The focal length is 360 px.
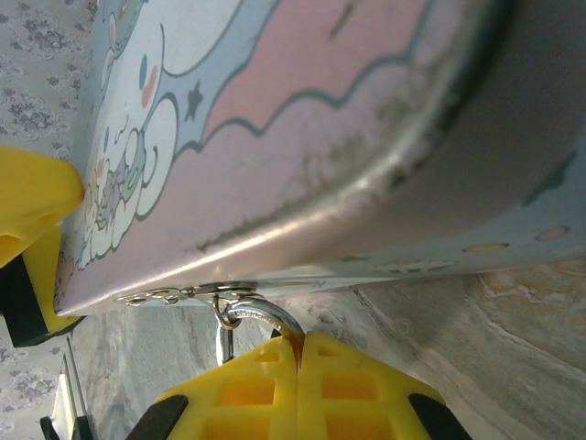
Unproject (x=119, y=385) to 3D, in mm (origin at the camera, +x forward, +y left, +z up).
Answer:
(309, 153, -144)

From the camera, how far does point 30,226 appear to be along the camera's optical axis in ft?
0.351

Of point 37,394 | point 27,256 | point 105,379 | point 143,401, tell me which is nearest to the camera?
point 27,256

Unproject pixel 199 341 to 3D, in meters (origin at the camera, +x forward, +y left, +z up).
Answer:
(0.200, 0.053, -0.068)

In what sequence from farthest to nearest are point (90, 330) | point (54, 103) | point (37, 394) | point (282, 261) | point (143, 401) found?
point (37, 394), point (54, 103), point (90, 330), point (143, 401), point (282, 261)

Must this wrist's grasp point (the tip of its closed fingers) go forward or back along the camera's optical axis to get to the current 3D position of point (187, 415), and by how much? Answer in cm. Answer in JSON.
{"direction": "back", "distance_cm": 3.5}

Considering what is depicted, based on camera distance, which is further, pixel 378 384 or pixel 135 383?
pixel 135 383

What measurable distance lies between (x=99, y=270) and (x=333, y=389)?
2.73 inches

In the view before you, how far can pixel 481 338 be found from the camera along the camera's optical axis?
3.34 inches

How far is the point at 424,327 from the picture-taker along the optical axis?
0.096 m

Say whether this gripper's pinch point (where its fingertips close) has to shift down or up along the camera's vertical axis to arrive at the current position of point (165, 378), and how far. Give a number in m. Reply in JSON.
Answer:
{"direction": "down", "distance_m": 0.067}

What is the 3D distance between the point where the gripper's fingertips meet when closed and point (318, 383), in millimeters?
26

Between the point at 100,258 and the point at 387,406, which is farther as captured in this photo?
the point at 100,258

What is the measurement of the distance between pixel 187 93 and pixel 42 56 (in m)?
0.588

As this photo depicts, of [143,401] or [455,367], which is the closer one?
[455,367]

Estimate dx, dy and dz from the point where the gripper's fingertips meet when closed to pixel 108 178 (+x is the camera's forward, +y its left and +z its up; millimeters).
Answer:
(5, 53, 47)

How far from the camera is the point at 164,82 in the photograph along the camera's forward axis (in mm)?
72

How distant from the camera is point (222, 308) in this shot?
101 mm

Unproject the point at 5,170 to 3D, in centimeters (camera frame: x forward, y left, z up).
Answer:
(10.4, 8.5, 1.5)

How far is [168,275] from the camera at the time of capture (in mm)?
64

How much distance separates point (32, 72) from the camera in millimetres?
494

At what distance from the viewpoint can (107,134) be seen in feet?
0.340

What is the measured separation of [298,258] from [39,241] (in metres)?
0.190

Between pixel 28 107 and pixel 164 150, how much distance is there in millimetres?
571

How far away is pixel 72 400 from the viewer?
18.34 inches

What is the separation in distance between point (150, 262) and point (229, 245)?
0.090ft
